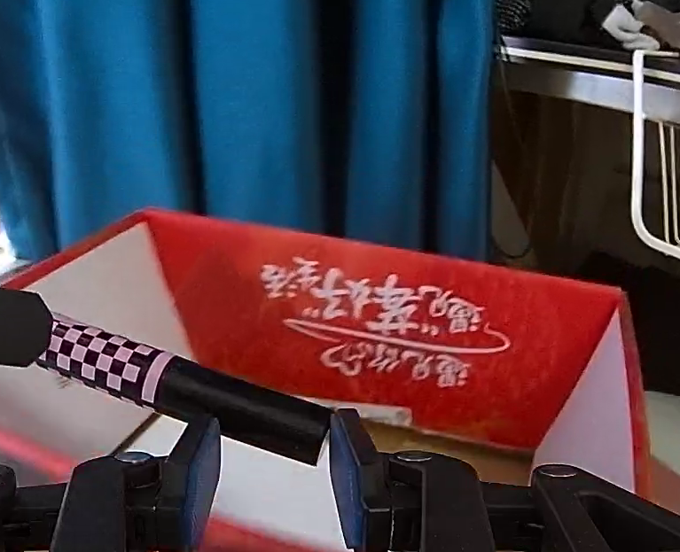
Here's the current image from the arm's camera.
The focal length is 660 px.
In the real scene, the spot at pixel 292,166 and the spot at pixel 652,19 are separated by 274 mm, point to point.
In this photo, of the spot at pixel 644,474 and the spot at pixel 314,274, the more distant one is the spot at pixel 314,274.
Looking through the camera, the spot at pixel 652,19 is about 376 mm away.
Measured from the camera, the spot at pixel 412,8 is 397 mm away.
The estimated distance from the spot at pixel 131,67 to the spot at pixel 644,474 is 419 mm.
